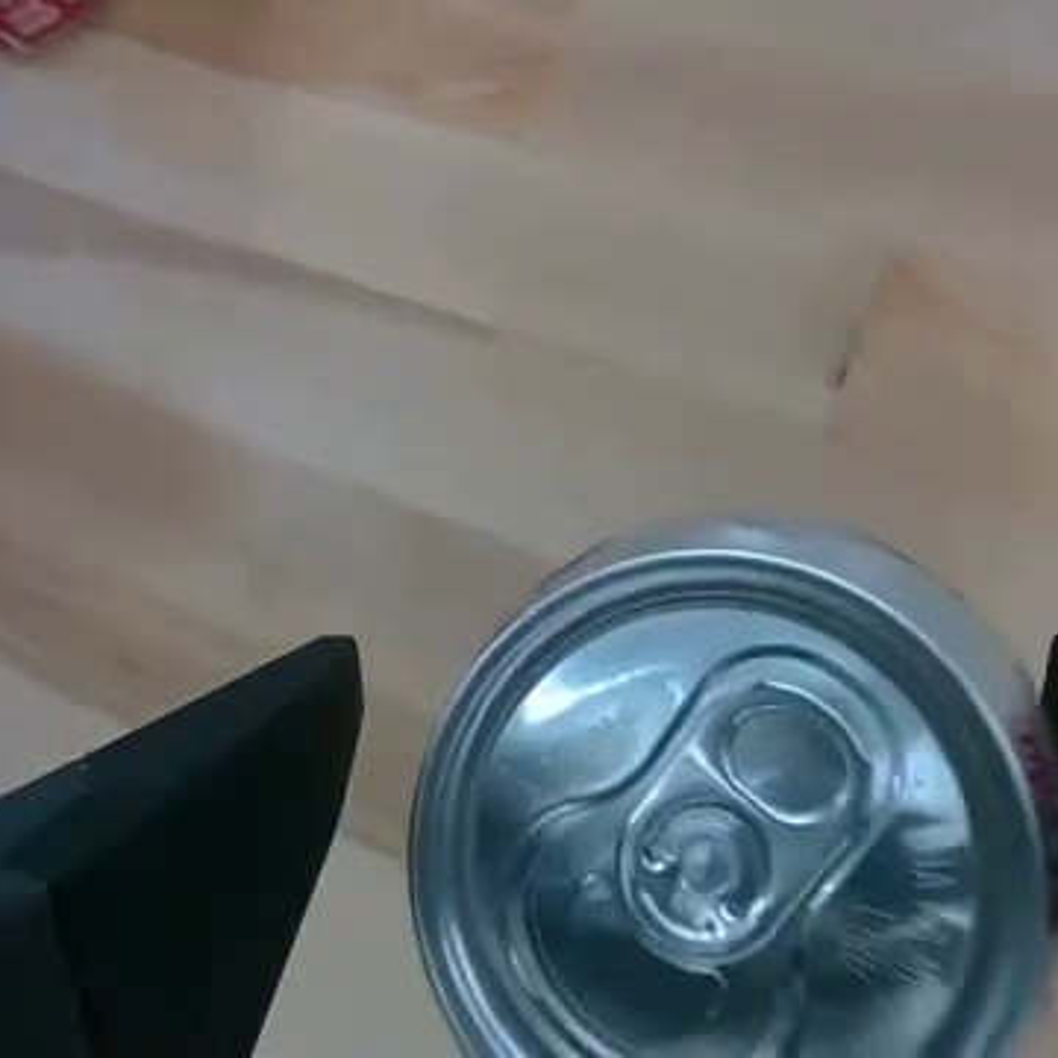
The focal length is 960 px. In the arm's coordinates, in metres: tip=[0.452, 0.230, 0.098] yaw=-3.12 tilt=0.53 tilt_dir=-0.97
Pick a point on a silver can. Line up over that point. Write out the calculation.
Silver can: at (742, 824)
Going straight down, the gripper lands at: (727, 694)
Gap right in the image ≈ 0.007 m
Gap up in the image ≈ -0.009 m
Image right, in the arm's axes = (cos(yaw), sin(yaw)) = (cos(-3.12), sin(-3.12)) = (-1.000, -0.022)
Image up, in the arm's axes = (-sin(yaw), cos(yaw)) = (0.022, -1.000)
Move = gap right · image right + gap up · image up = 0.007 · (-1.000, -0.022) + (-0.009) · (0.022, -1.000) = (-0.007, 0.009) m
Target = tip + move = (0.452, 0.230) + (-0.007, 0.009) = (0.445, 0.239) m
Length of the move = √((-0.007)² + 0.009²) = 0.011 m
Lined up to begin with (within 0.02 m)? 0.011 < 0.02, so yes
